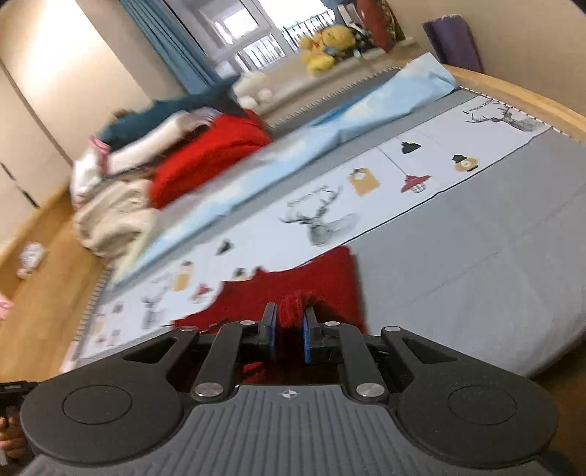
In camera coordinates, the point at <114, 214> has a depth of 1175 mm.
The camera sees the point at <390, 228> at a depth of 541 mm.
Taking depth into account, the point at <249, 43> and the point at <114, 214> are 1731 mm apart.
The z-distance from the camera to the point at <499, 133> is 516 mm.
